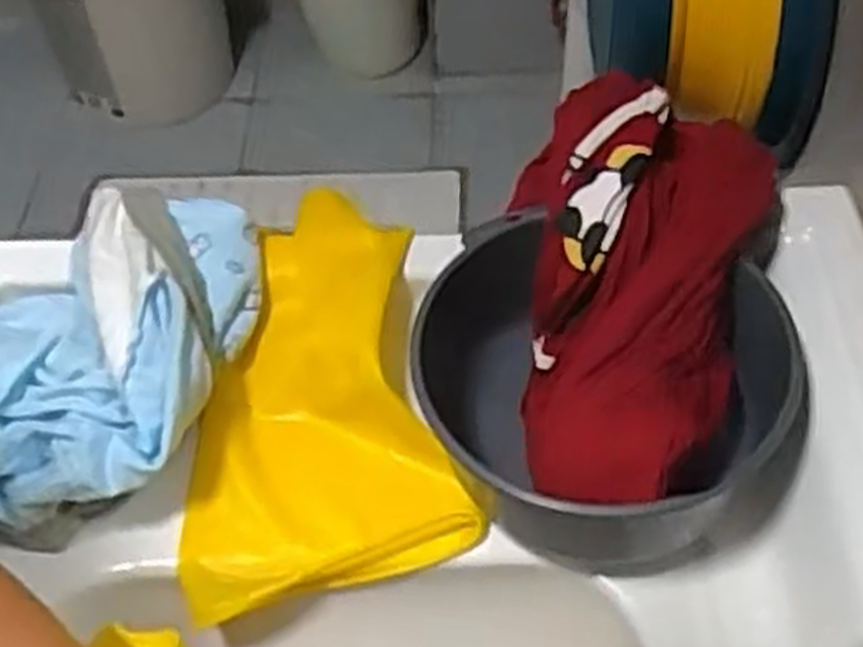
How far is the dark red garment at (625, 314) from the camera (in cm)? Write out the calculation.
Opposite edges: (661, 86), (558, 499)
Actual size ≈ 19.6 cm
Apparent size = √((661 − 558)² + (499 − 86)²) = 426 px
Focal length ≈ 1070 px
Distance = focal length × actual size / apparent size = 1070 × 19.6 / 426 = 49.2 cm
